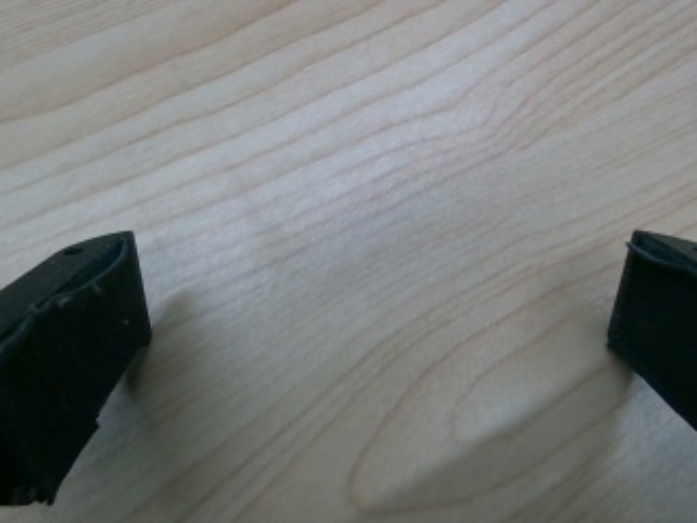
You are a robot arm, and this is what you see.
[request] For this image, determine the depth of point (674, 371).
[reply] ~0.073 metres
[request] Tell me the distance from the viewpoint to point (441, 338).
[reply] ~0.095 metres
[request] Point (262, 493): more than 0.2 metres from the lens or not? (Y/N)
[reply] N
